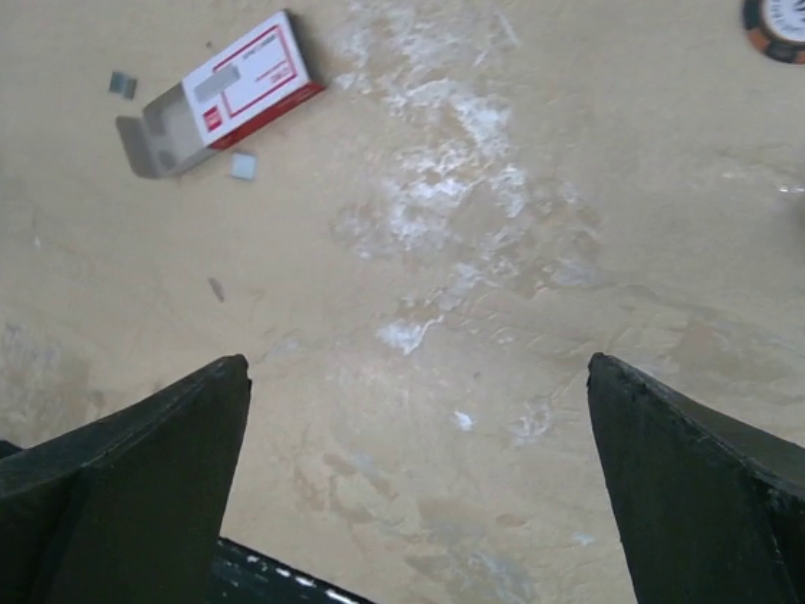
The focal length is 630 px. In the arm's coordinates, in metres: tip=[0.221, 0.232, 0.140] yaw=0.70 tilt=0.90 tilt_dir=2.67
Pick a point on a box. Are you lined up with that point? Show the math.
Box: at (253, 82)
Going straight down, the gripper lands at: (545, 353)
Gap right in the image ≈ -0.130 m
Gap up in the image ≈ 0.124 m
Image right, in the arm's axes = (cos(yaw), sin(yaw)) = (cos(0.70), sin(0.70)) = (0.765, 0.644)
Image up, in the arm's axes = (-sin(yaw), cos(yaw)) = (-0.644, 0.765)
Move = gap right * image right + gap up * image up = -0.130 * (0.765, 0.644) + 0.124 * (-0.644, 0.765) = (-0.179, 0.011) m
Target = tip + move = (0.221, 0.232) + (-0.179, 0.011) = (0.042, 0.243) m
Length of the move = sqrt((-0.179)^2 + 0.011^2) = 0.179 m
Lined up (within 0.02 m)? 0.179 >= 0.02, so no
